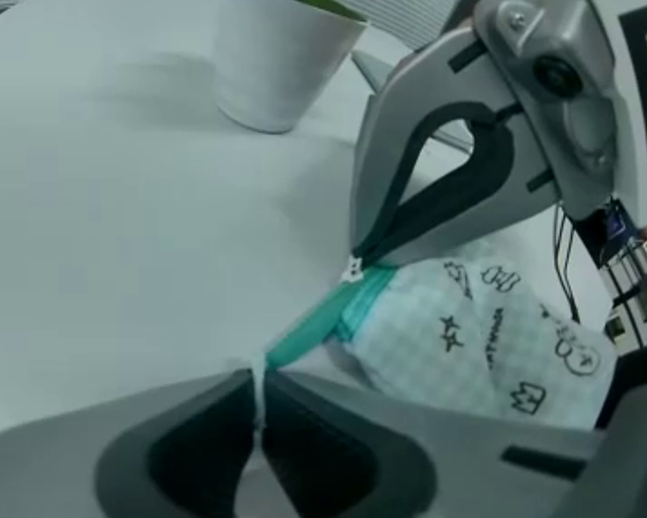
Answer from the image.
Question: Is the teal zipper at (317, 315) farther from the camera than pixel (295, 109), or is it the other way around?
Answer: pixel (295, 109)

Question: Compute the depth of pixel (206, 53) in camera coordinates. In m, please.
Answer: 0.230 m

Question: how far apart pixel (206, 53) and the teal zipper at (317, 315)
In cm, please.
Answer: 29.2 cm

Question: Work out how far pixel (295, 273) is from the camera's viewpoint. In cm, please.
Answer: 14.4 cm

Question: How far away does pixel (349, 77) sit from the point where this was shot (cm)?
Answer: 34.2 cm

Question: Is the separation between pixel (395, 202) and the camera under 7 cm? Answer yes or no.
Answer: no

